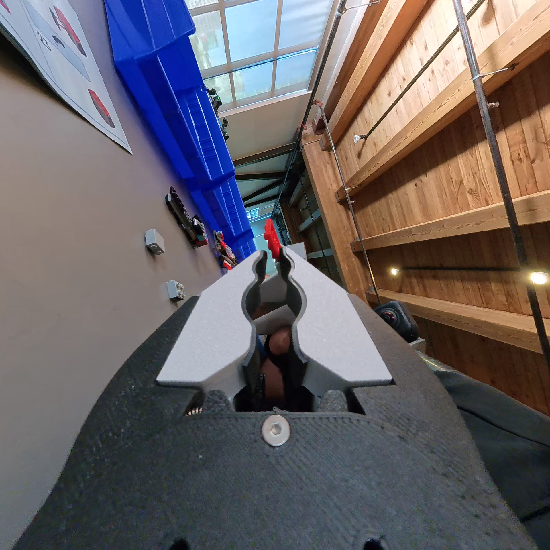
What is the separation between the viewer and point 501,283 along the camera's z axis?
2.598 metres

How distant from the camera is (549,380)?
8.024 ft

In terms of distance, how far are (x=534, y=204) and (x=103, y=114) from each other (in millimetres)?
2789

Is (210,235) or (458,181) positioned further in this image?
(458,181)

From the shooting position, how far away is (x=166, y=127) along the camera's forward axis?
13.37 inches

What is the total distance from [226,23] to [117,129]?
3776 mm

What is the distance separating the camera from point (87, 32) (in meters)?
0.224

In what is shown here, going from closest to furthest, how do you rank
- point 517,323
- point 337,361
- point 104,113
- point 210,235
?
point 337,361 < point 104,113 < point 210,235 < point 517,323

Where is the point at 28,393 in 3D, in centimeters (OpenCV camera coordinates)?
(-8.1, 3.9, 7.6)

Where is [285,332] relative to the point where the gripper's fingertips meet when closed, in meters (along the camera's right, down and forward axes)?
(0.008, 0.063, 0.036)

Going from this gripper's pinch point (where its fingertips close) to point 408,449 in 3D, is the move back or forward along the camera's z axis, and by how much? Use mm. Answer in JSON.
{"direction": "back", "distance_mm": 105}

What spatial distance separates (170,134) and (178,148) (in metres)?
0.025

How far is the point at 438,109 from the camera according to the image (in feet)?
7.677

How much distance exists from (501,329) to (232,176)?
3.258 meters

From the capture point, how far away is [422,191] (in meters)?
3.254

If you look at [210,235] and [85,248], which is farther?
[210,235]

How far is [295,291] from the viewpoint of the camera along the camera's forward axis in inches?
3.98

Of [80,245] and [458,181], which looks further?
[458,181]

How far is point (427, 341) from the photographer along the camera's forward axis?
4.108m

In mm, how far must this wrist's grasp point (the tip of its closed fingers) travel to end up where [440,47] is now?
3632

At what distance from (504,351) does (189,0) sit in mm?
5307

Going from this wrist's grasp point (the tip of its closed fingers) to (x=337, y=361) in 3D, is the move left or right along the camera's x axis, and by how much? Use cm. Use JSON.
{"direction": "right", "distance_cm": 1.8}

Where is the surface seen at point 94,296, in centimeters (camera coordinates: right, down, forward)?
(-9.3, 1.1, 11.9)

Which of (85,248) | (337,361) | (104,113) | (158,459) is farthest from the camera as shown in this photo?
(104,113)

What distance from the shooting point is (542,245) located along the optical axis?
6.909 ft

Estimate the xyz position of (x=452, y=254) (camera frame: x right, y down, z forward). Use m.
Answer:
(2.393, -0.280, 3.112)

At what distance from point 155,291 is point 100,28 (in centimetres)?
32.8
